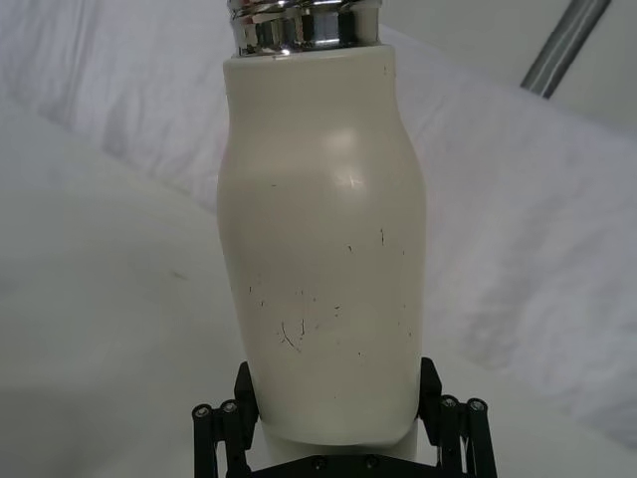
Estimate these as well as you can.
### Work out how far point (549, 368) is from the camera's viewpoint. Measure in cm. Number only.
52.3

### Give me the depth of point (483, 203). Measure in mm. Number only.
491

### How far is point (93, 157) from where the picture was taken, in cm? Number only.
54.2

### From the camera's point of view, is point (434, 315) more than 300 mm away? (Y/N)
Y

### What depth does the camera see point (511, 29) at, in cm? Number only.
59.0

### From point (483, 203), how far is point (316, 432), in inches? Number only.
16.7

